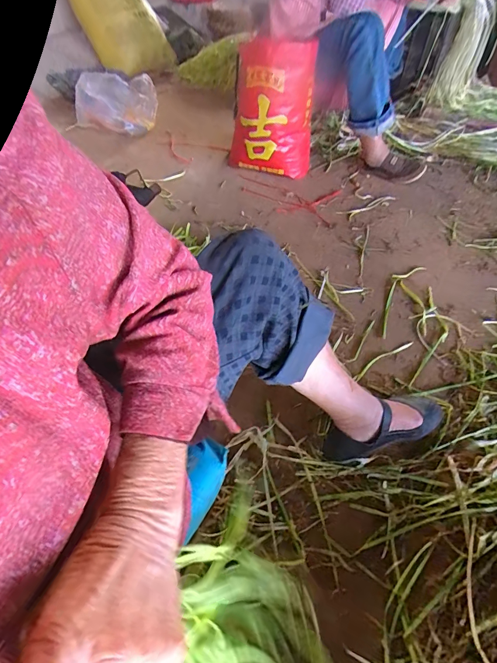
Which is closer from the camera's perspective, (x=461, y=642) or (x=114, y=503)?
(x=114, y=503)

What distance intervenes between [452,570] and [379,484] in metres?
0.144

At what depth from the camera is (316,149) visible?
4.928 ft

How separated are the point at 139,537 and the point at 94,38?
259.9 cm

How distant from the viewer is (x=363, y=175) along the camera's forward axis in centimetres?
140.6

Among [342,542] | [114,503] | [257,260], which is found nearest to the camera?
[114,503]

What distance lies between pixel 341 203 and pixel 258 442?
0.916 metres

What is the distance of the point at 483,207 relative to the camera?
121.5 cm

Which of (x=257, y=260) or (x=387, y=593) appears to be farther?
(x=387, y=593)

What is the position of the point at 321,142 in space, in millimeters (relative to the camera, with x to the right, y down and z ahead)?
(290, -751, 1479)

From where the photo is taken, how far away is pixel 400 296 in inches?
36.85

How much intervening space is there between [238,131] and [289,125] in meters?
0.176

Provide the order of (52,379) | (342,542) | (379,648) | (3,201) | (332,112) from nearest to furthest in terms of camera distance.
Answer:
(3,201) < (52,379) < (379,648) < (342,542) < (332,112)

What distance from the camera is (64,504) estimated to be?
0.678ft

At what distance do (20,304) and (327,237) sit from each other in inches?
40.26

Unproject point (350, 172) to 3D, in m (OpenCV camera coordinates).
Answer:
(0.389, -0.608, 1.416)

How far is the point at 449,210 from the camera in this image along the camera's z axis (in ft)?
3.975

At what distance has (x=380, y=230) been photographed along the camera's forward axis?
115.2 centimetres

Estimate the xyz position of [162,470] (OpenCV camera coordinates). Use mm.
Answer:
(-56, 90, 241)

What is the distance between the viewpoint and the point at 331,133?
1.547 meters

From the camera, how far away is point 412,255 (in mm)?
1043

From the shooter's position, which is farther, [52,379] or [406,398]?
[406,398]

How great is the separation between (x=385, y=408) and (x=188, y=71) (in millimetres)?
2349
